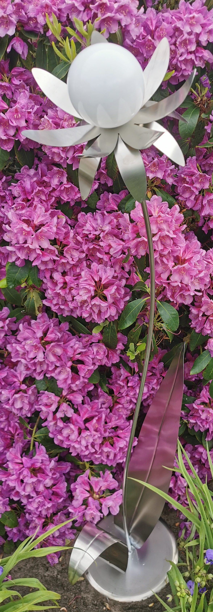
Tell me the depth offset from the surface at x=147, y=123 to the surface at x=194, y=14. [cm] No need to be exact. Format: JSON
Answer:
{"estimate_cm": 33}
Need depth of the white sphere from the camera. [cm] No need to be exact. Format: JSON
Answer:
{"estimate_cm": 77}
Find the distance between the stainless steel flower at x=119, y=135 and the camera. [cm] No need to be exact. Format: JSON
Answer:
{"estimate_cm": 86}
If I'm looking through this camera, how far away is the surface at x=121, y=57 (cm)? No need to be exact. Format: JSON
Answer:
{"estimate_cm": 78}
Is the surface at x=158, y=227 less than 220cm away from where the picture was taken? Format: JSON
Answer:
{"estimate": true}
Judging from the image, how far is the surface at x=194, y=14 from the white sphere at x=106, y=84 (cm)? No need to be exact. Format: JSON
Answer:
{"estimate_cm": 56}
